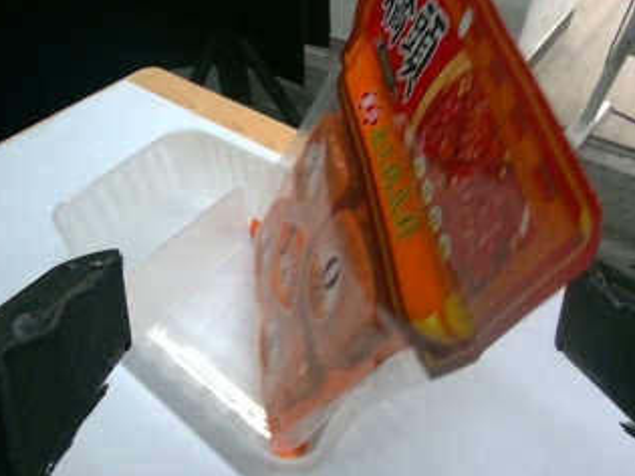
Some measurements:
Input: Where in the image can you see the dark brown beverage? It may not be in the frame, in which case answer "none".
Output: none
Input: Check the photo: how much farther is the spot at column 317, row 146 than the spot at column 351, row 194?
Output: The gap is 1.4 inches.
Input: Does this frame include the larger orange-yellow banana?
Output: nope
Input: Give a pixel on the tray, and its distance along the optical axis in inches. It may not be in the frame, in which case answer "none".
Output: column 150, row 198, 13.9 inches
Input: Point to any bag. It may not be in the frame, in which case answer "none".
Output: column 440, row 198
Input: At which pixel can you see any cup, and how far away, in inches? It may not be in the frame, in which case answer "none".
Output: none
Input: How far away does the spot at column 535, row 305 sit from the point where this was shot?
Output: It's 4.3 inches away.
